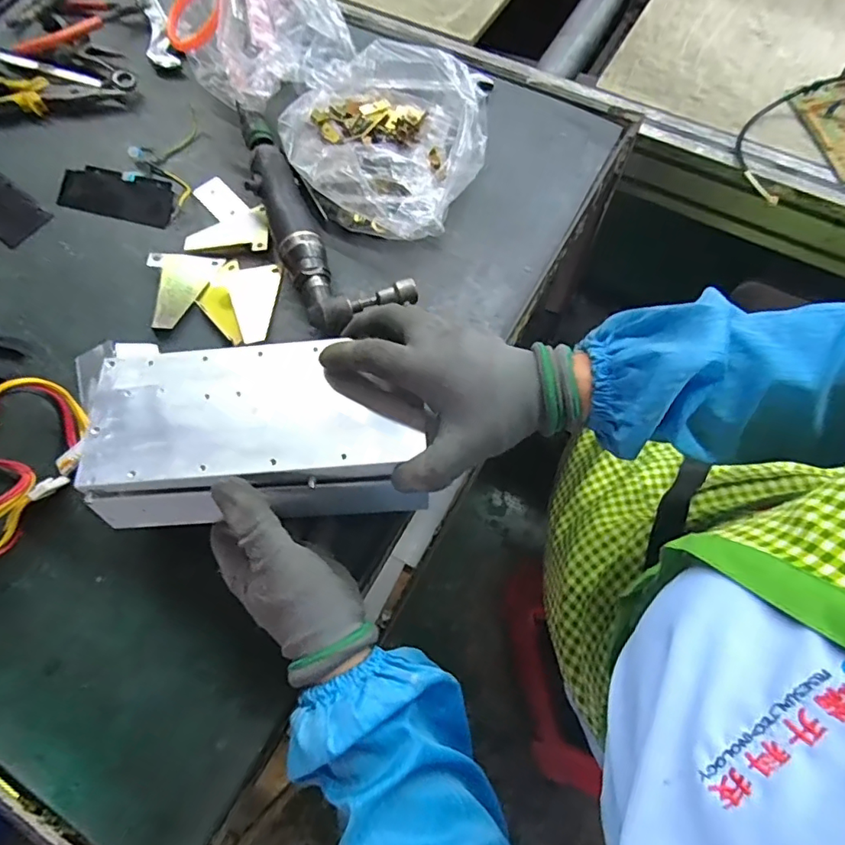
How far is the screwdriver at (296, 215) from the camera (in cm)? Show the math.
Edge pixels: (237, 106), (416, 302)
Real span parallel to the image plane ≈ 25.3 cm
Span in the image = √((416 − 237)² + (302 − 106)²) = 265 px
Focal length ≈ 530 px
Depth = focal length × real span ÷ span in the image = 530 × 25.3 ÷ 265 = 50.6 cm
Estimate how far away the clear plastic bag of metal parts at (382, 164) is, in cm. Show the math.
Edge pixels: (279, 137), (488, 137)
Real span parallel to the image plane ≈ 19.9 cm
Span in the image = 488 − 279 = 209 px
Depth = focal length × real span ÷ span in the image = 530 × 19.9 ÷ 209 = 50.5 cm
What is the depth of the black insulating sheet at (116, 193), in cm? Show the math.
Edge pixels: (61, 183), (174, 208)
Real span parallel to the image plane ≈ 11.8 cm
Span in the image = √((174 − 61)² + (208 − 183)²) = 116 px
Depth = focal length × real span ÷ span in the image = 530 × 11.8 ÷ 116 = 53.9 cm
